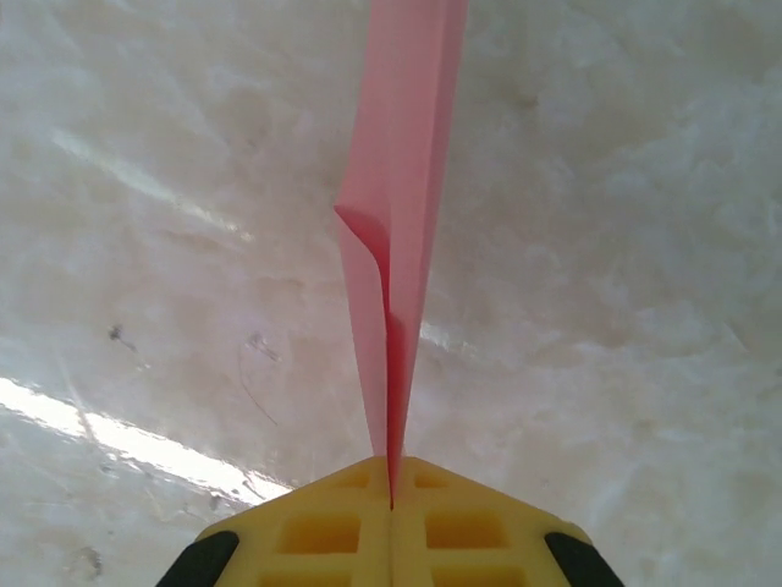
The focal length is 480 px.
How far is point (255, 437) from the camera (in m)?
0.204
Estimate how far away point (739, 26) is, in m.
0.225
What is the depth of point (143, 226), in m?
0.184
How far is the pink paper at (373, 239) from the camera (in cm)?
20.6
